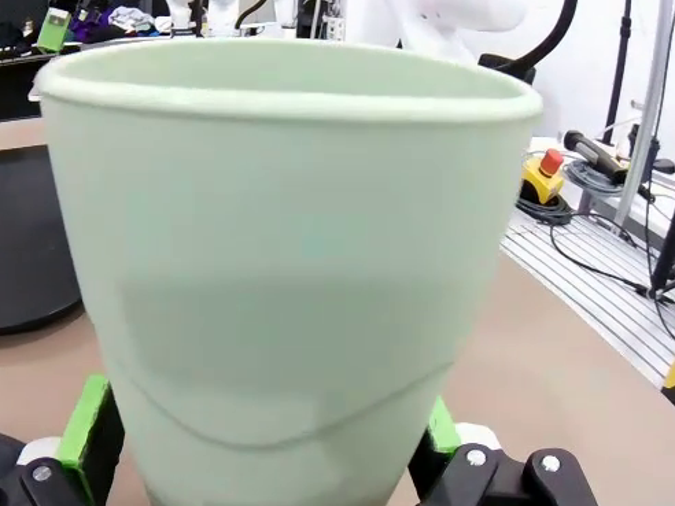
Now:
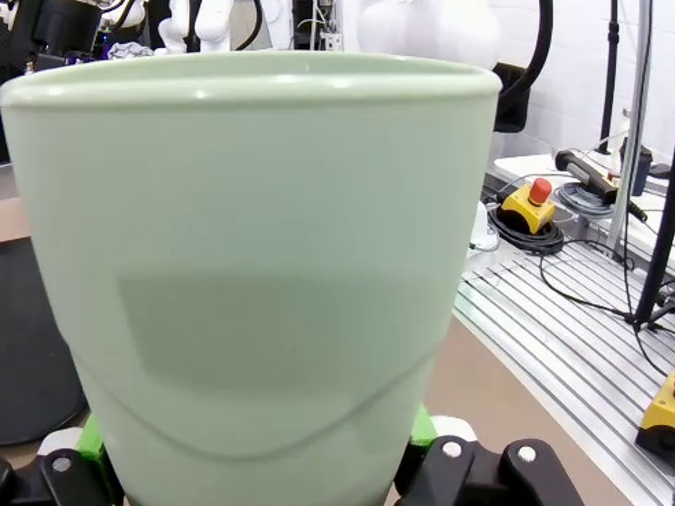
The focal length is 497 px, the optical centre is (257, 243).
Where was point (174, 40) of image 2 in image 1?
[179, 4]
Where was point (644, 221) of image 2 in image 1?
[652, 203]
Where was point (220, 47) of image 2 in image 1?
[227, 9]
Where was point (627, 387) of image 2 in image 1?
[643, 351]
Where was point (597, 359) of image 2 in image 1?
[612, 323]
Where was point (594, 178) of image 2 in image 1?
[603, 159]
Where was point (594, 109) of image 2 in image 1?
[594, 110]
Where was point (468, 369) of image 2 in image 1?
[513, 288]
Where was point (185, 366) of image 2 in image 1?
moved
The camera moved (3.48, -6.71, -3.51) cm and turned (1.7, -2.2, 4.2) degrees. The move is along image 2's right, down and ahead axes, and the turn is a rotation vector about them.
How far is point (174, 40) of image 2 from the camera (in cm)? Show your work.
Same point in image 1: (179, 4)
Lens distortion: too large to triangulate
Depth: about 222.9 cm
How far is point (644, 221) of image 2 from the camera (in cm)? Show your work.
Same point in image 1: (652, 203)
Lens distortion: too large to triangulate
Depth: about 71.1 cm
